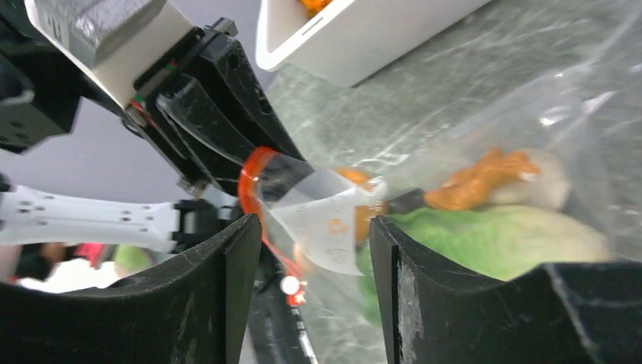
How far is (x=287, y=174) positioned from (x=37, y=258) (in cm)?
141.0

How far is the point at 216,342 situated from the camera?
0.285 ft

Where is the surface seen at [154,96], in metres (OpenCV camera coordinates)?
(-0.085, -0.041, 0.161)

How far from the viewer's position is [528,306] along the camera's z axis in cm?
3.7

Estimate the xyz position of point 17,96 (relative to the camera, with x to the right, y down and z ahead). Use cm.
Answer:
(-19.3, -5.2, 20.2)

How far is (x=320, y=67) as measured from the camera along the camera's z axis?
440 mm

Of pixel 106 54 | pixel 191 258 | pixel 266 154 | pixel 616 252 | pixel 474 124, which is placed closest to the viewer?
pixel 191 258

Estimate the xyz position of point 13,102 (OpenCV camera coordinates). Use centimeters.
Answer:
(-19.4, -4.8, 20.1)

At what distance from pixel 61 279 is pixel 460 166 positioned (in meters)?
1.37

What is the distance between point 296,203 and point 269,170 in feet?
0.08

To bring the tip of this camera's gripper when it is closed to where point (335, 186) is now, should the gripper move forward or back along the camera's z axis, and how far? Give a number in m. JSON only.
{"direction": "forward", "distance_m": 0.052}

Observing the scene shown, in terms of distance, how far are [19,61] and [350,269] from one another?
0.23 meters

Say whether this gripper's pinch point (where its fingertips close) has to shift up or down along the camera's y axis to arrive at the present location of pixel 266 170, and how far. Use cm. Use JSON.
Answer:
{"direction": "up", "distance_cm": 2.5}

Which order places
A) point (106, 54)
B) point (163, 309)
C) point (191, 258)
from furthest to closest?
1. point (106, 54)
2. point (191, 258)
3. point (163, 309)

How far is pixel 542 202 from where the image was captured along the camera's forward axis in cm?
24.3

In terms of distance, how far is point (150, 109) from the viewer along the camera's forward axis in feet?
0.53

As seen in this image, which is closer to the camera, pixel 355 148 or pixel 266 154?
pixel 266 154

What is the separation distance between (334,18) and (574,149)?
258 mm

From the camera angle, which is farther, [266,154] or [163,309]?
[266,154]

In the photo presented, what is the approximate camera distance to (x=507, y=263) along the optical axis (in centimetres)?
22.8

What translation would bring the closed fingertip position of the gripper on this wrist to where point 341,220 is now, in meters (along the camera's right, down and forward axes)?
(0.015, 0.005, 0.047)

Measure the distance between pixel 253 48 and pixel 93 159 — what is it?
0.40 metres

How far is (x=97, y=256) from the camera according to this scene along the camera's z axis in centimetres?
101.2

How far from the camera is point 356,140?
474mm

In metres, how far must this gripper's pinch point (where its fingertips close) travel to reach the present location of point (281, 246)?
0.07

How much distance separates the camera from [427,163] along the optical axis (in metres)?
0.38

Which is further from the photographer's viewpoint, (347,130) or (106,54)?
(347,130)
